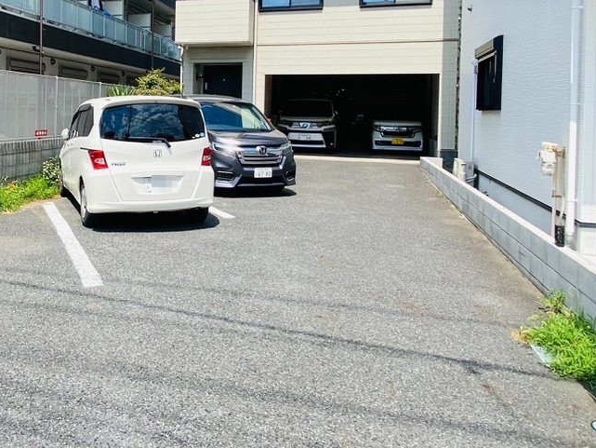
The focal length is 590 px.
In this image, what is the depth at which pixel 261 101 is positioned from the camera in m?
16.2

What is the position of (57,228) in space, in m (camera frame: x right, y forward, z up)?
(-2.99, 7.00, -0.08)

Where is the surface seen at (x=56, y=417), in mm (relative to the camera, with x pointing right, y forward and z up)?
(-1222, 2967, -960)

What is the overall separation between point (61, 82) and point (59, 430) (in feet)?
30.9

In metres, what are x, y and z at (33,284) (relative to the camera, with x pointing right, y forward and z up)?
(-2.28, 4.89, -0.53)

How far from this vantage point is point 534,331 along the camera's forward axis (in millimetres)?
4686

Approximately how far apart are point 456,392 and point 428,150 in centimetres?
1577

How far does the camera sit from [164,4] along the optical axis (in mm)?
24534

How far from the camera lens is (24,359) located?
3532 mm

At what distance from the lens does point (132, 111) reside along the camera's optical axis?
6761 millimetres

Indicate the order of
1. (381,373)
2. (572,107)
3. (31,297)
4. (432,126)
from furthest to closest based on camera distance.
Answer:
(432,126) > (572,107) > (31,297) > (381,373)

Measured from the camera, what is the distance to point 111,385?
11.0 ft

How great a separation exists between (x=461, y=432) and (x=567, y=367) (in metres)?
1.14

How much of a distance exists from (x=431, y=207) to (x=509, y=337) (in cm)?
538

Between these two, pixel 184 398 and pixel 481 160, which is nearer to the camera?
pixel 184 398

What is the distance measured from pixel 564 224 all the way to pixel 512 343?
1.54m

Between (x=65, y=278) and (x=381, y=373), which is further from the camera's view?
(x=65, y=278)

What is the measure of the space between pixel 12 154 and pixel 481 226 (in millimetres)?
6981

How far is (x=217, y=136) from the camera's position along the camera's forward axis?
1001 centimetres

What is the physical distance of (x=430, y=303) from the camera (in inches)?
208

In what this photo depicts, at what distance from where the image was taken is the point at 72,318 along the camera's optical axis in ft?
13.9

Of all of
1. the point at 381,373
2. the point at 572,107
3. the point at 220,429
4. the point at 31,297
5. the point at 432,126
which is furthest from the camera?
the point at 432,126

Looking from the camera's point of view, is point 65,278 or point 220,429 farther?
point 65,278
